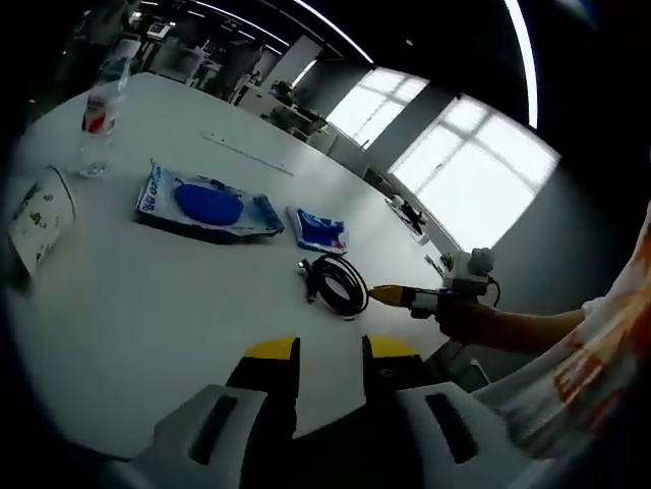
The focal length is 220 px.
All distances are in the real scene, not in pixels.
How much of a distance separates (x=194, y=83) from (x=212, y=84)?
0.939ft

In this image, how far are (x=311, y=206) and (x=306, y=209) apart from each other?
0.130ft

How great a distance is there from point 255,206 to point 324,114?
495.1 cm

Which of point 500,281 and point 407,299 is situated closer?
point 407,299

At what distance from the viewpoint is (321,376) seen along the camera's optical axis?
0.669 feet

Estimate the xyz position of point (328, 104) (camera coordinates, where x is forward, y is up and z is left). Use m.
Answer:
(4.385, 3.304, 0.096)

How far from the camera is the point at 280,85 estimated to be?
2847 mm

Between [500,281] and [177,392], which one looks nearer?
[177,392]

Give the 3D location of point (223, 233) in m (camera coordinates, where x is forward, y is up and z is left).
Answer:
(0.245, 0.011, 0.136)

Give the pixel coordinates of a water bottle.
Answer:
(98, 118)

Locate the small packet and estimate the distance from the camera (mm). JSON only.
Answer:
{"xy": [321, 230], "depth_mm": 420}

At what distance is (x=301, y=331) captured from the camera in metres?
0.236

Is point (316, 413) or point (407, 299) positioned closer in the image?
point (316, 413)

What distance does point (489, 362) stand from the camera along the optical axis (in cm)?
140.7

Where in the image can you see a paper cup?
(42, 213)

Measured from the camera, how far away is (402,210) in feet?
5.543

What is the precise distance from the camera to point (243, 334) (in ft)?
0.605

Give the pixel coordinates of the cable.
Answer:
(338, 284)

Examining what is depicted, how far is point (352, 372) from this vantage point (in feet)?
0.764

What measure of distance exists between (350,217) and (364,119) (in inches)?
145.96

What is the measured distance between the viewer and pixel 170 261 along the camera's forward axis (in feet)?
0.580

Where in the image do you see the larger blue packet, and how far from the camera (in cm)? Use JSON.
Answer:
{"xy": [210, 204], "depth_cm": 25.9}
